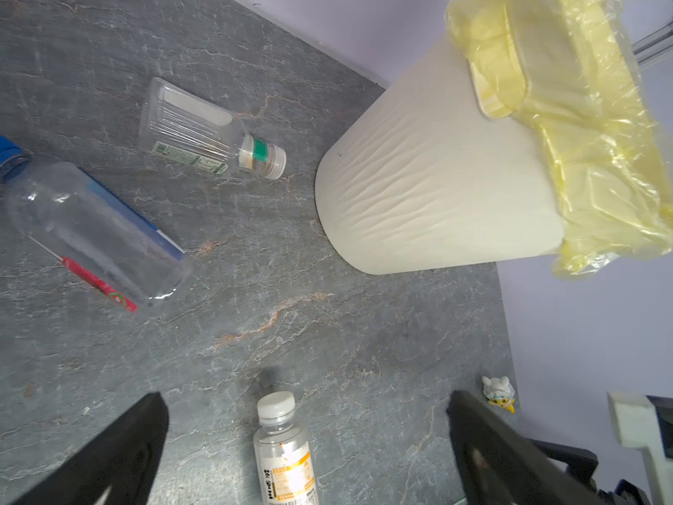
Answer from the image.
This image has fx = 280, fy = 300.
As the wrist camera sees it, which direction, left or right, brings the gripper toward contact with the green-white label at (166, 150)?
left

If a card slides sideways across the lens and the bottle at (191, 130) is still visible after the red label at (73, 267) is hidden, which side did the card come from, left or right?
left

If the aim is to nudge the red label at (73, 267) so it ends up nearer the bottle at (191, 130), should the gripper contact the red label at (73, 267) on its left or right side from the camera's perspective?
left

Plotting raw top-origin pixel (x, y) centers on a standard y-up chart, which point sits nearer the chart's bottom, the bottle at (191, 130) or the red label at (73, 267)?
the bottle

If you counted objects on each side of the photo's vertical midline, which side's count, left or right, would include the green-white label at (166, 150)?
left

